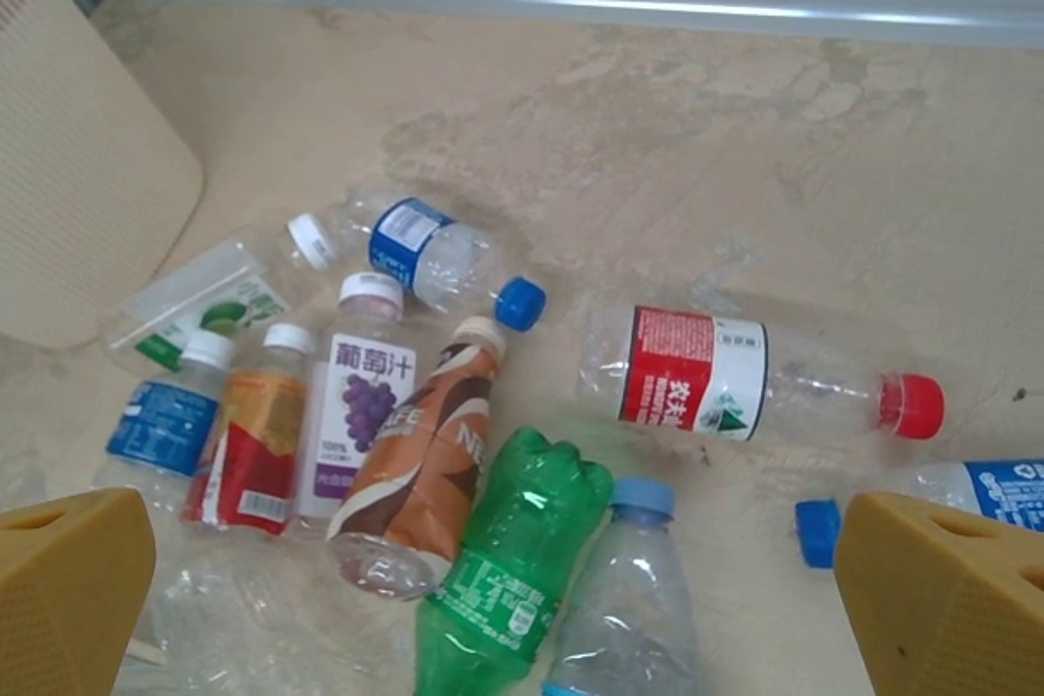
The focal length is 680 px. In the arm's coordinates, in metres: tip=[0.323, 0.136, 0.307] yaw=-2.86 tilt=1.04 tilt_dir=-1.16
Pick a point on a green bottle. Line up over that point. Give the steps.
Green bottle: pixel (482, 627)
Where the gripper would land: (618, 642)
Error right in the picture: about -0.059 m
Error up in the picture: about 0.006 m
Picture right, in the arm's axes = (cos(yaw), sin(yaw)) = (cos(-2.86), sin(-2.86)) = (-0.961, -0.278)
Picture up, in the arm's axes = (-sin(yaw), cos(yaw)) = (0.278, -0.961)
Move = error right * picture right + error up * picture up = -0.059 * (-0.961, -0.278) + 0.006 * (0.278, -0.961) = (0.058, 0.011) m
Goal = tip + move = (0.323, 0.136) + (0.058, 0.011) = (0.381, 0.147) m
Length of the move = sqrt(0.058^2 + 0.011^2) = 0.059 m
Lined up already (within 0.02 m)? 0.059 >= 0.02, so no
